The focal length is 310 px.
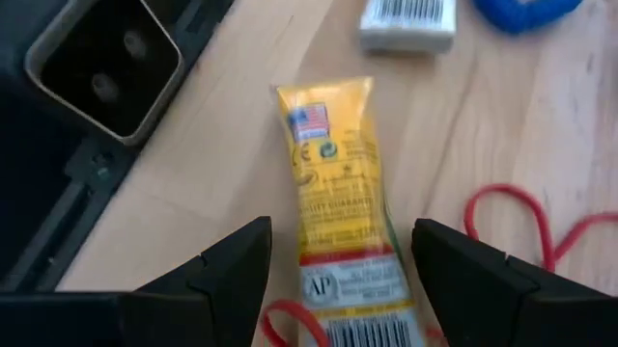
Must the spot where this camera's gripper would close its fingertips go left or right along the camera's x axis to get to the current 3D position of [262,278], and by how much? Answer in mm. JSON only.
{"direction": "left", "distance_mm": 25}

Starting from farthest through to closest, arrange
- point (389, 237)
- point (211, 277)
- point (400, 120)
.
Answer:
1. point (400, 120)
2. point (389, 237)
3. point (211, 277)

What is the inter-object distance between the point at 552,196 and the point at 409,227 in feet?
0.156

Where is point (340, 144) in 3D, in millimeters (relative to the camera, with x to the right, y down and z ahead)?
(9, -10, 95)

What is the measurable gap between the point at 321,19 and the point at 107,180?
0.332 feet

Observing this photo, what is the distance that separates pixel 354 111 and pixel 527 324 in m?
0.068

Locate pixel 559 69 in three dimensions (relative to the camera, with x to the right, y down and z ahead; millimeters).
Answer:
(92, -39, 115)

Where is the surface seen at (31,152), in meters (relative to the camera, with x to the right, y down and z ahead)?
(-0.101, -0.008, 0.113)

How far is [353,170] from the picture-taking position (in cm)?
9.2

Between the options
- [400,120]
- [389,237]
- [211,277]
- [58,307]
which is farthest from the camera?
[400,120]

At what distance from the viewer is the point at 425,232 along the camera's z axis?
9.0 centimetres

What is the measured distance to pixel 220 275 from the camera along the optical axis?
6.5cm

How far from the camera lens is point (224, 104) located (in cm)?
11.7

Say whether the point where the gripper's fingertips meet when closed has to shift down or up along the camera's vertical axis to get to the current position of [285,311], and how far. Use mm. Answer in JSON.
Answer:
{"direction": "down", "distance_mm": 21}

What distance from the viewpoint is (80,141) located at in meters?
0.112

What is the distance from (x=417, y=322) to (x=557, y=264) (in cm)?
5.0

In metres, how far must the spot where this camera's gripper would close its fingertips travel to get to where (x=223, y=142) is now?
0.052

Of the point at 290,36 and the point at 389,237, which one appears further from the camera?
the point at 290,36

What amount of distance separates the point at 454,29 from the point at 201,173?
10.3cm

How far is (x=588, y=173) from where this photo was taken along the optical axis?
0.336 feet

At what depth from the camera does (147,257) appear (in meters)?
0.101

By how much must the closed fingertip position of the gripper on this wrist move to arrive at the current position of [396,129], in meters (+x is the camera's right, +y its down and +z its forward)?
(0.020, -0.035, 0.001)

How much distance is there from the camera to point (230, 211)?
0.104 m

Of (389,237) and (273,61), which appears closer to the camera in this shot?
(389,237)

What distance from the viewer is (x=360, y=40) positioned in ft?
0.395

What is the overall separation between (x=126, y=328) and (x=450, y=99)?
0.115 metres
